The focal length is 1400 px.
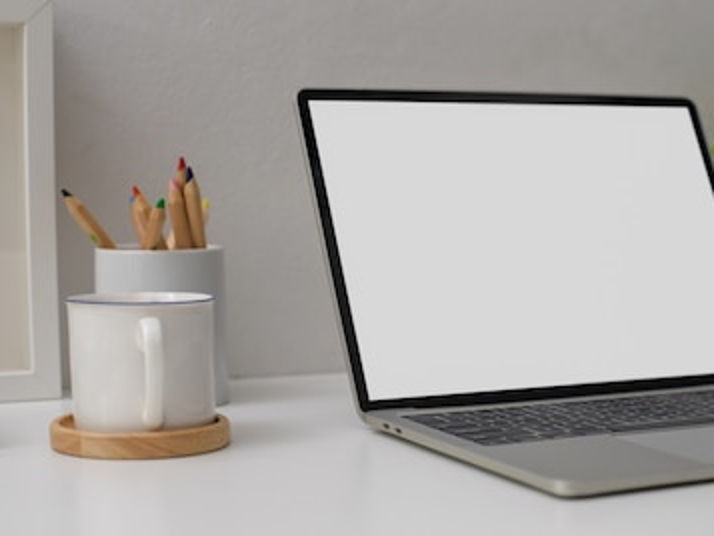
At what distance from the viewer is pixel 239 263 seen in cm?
124

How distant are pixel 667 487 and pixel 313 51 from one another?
2.03 ft

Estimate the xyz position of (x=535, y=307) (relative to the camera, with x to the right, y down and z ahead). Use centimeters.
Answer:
(13, 3, 105)

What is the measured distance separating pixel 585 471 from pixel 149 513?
0.23 meters

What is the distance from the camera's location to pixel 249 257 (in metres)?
1.24

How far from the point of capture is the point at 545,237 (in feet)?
3.55

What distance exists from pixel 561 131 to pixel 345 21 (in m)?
0.25

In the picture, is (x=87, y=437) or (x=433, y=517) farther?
(x=87, y=437)

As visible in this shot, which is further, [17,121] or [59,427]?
[17,121]

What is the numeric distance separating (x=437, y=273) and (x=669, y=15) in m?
0.50

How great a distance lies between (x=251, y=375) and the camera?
1.25m

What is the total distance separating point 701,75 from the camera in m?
1.40

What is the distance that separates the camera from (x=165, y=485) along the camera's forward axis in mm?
789

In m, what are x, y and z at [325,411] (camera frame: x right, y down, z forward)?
(-0.02, 0.11, 1.06)

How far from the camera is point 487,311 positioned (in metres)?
1.03

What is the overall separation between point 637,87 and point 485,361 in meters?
0.48

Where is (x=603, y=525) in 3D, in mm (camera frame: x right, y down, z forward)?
(121, 126, 679)

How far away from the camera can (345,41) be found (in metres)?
1.26

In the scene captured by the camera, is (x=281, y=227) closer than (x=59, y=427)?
No

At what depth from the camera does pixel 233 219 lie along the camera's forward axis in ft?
4.04

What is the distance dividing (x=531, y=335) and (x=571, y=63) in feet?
1.32

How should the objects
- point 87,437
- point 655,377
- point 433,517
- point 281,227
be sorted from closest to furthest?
point 433,517 → point 87,437 → point 655,377 → point 281,227

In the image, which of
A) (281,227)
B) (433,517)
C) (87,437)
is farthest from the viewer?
(281,227)
